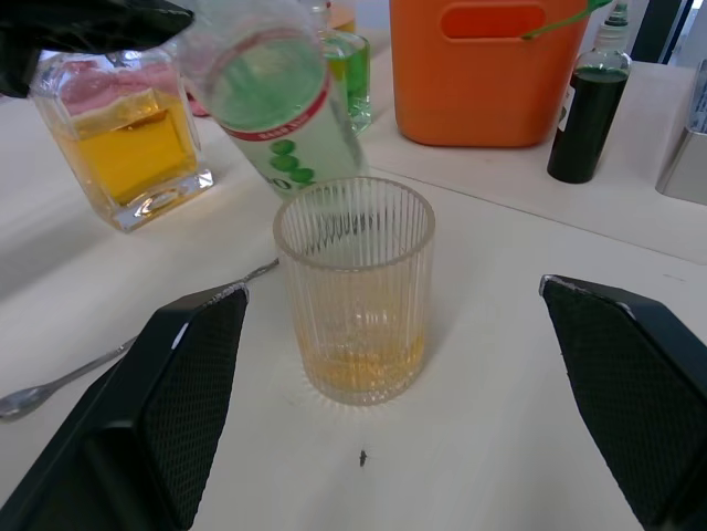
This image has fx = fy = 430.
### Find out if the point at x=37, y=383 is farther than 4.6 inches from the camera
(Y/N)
Y

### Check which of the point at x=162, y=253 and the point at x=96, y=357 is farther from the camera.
the point at x=162, y=253

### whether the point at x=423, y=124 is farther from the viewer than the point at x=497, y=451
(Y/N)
Y

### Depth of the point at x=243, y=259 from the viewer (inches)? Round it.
about 12 inches

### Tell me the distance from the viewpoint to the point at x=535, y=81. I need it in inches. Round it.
about 14 inches

